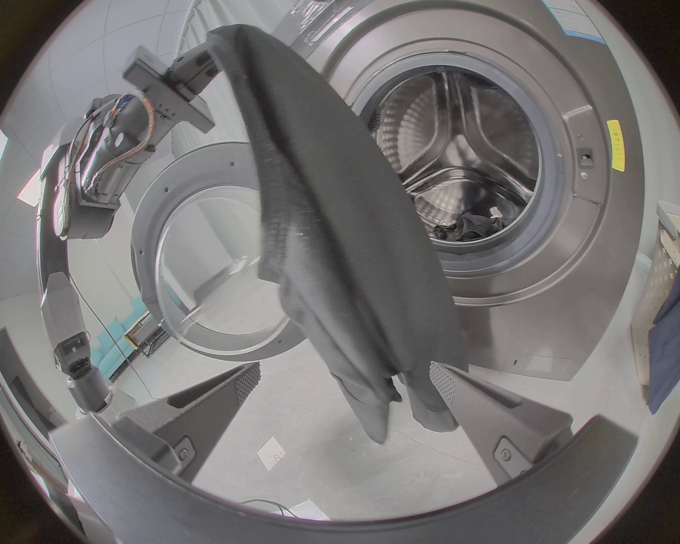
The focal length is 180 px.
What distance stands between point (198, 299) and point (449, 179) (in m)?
0.667

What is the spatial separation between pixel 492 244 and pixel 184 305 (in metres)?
0.584

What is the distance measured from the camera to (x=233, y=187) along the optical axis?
26.7 centimetres

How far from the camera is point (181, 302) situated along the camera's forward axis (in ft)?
0.954

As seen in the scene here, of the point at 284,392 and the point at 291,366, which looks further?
the point at 291,366

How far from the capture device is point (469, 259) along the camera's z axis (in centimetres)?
26.8

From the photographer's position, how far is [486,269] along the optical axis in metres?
0.239

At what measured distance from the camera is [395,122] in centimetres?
42.7

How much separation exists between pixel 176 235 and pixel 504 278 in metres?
0.545

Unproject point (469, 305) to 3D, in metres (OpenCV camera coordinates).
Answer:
(0.236, 0.063, 0.294)

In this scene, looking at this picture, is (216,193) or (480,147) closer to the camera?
(216,193)

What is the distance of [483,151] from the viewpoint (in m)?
0.323

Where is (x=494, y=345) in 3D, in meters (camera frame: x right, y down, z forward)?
(0.322, 0.155, 0.302)

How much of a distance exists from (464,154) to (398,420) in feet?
2.215

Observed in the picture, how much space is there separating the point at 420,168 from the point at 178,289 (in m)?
0.658

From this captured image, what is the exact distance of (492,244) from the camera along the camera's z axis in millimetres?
259

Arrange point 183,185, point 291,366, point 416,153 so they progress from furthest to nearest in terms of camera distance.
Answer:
point 291,366, point 416,153, point 183,185

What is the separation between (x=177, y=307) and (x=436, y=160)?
70.3cm

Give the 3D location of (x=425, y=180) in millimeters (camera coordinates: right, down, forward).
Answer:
(247, -266, 477)

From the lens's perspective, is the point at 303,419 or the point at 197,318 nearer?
the point at 197,318

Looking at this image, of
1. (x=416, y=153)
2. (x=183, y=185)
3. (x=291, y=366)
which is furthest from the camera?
(x=291, y=366)

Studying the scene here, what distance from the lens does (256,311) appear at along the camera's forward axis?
361mm

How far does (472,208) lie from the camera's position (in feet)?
1.566
